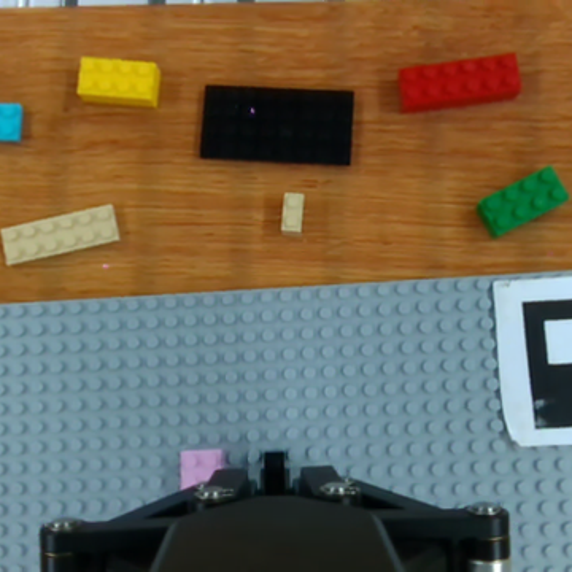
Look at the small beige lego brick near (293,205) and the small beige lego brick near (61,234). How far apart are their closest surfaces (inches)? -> 3
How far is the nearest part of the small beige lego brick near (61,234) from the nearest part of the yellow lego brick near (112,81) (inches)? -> 2
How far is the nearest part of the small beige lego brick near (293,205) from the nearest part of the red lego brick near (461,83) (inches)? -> 2
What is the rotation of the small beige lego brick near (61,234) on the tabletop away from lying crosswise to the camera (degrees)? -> 12
